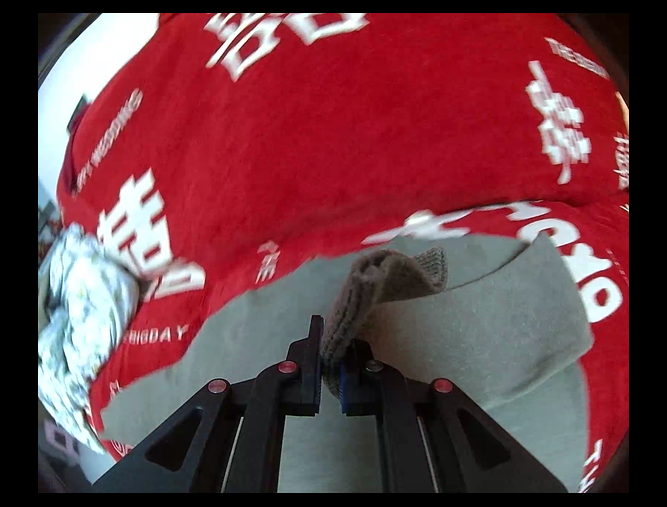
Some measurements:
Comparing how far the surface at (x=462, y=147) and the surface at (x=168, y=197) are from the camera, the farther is the surface at (x=168, y=197).
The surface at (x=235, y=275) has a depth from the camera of 395 millimeters.
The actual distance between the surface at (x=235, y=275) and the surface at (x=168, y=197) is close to 202 millimeters.
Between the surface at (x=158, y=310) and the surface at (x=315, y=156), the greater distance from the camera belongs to the surface at (x=158, y=310).
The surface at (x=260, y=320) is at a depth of 277 millimeters.
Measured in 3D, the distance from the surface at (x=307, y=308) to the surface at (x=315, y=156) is 185 millimeters.
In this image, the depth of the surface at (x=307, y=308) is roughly 270 millimeters.
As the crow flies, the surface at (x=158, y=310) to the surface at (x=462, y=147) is 619 millimeters.
